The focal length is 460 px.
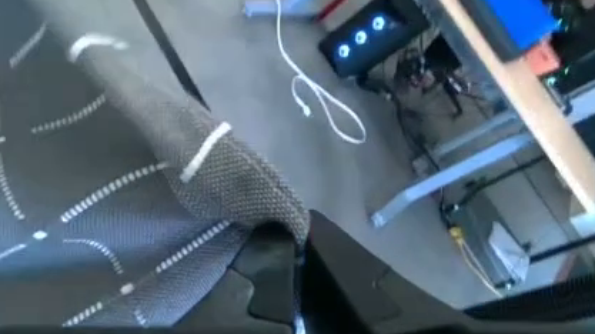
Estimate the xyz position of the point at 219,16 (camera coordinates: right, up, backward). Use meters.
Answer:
(-0.386, 0.736, -2.221)

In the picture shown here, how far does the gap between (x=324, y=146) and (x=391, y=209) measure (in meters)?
0.451

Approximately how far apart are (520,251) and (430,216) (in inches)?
29.35

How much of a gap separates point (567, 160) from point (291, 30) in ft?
4.982

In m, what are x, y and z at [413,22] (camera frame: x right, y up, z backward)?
(0.616, 0.785, -2.579)

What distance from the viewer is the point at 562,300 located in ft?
4.014

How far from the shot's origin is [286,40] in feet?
8.482

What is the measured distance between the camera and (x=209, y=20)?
7.052 feet

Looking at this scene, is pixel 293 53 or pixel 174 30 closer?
pixel 174 30

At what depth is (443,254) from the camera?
2.634 meters

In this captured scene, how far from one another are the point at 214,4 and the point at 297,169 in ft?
3.012

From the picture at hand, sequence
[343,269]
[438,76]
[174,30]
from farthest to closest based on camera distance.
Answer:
[438,76] > [174,30] > [343,269]

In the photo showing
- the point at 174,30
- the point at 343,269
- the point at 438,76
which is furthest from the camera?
the point at 438,76

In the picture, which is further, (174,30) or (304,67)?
(304,67)

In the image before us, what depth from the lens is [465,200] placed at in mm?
3019

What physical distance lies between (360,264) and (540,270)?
354.9cm

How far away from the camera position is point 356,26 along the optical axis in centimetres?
265.6

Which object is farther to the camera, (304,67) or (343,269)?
(304,67)

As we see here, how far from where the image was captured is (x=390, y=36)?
261.9cm

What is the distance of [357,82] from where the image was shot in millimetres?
2959

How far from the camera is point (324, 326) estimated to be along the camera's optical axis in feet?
0.256

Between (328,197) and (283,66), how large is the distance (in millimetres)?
753

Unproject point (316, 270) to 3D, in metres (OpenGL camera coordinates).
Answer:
(0.003, -0.018, -0.081)
